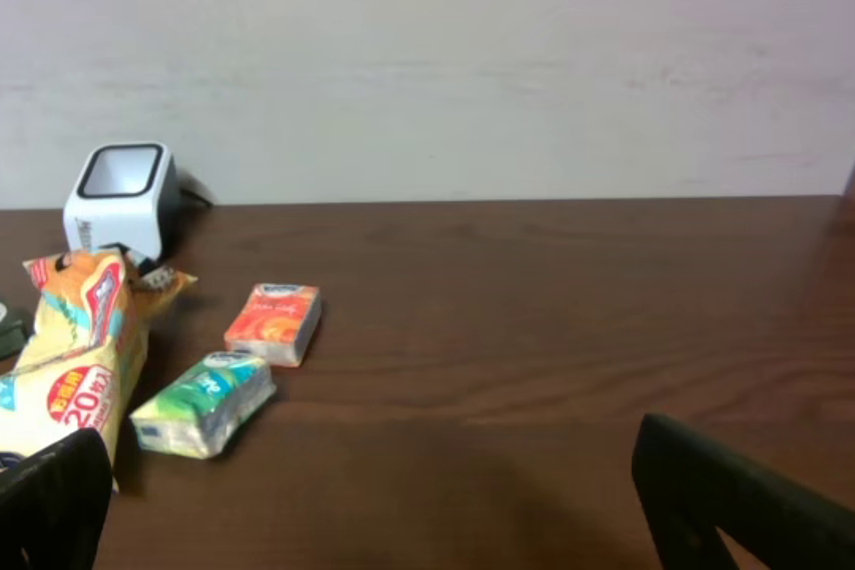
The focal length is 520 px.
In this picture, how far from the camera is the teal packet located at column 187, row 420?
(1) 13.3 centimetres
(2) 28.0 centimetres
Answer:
2
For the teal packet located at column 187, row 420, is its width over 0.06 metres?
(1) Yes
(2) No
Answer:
2
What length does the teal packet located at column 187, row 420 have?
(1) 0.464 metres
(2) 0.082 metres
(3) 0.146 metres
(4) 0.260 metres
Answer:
2
